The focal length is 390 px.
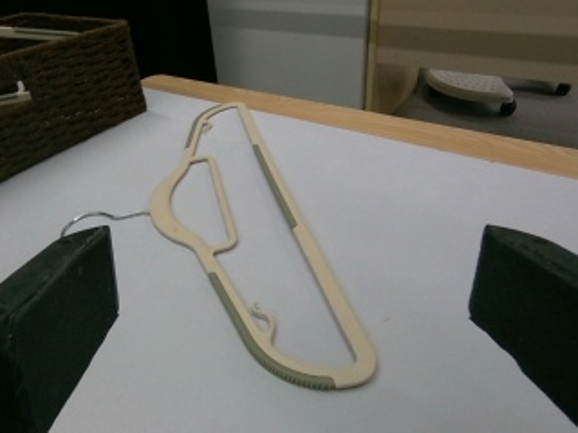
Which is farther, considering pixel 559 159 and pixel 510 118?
pixel 510 118

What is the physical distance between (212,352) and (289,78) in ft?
5.07

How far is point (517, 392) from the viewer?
0.710 ft

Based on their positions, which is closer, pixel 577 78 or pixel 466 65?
pixel 577 78

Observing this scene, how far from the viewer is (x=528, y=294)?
8.1 centimetres

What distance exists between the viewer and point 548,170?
1.332ft

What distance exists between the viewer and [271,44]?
5.190 feet

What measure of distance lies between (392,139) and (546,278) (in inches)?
14.66

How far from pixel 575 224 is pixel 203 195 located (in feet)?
1.00

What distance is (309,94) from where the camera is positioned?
5.396 ft

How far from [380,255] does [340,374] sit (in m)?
0.10

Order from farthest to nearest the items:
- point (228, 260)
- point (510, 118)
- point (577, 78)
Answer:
1. point (510, 118)
2. point (577, 78)
3. point (228, 260)

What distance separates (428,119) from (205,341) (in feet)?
5.68

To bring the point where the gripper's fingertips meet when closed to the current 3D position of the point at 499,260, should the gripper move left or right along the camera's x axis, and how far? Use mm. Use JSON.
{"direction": "right", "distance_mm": 45}

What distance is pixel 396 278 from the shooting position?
28.1cm

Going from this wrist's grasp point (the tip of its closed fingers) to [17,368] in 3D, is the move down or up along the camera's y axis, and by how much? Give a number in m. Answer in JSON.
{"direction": "down", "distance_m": 0.017}

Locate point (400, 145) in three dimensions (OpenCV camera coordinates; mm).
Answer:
(115, -75, 421)

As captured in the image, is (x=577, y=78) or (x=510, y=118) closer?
(x=577, y=78)

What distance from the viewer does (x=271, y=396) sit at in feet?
0.72

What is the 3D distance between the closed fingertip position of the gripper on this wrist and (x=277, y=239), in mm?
207

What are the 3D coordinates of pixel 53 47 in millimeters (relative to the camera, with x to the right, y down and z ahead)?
(-261, -187, 412)

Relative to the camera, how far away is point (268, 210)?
0.35 meters

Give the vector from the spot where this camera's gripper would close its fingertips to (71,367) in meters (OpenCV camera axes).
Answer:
(-0.041, 0.022, -0.042)

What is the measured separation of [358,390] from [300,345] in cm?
4.2

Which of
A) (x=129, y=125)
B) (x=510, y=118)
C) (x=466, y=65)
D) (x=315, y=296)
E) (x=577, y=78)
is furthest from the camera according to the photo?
(x=510, y=118)

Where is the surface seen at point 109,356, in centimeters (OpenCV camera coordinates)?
(-11.4, 8.9, 24.0)

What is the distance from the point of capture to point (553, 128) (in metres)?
1.64
